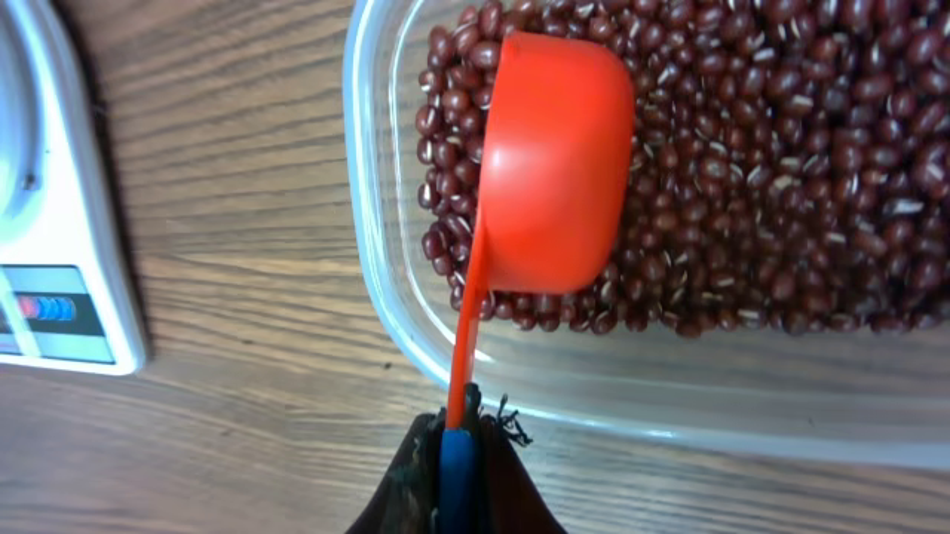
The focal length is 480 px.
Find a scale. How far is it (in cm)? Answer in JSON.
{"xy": [70, 319], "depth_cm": 24.7}
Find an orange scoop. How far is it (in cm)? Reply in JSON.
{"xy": [558, 134], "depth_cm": 9.2}
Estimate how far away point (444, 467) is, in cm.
7.3
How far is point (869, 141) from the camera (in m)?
0.11
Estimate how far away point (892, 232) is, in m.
0.11
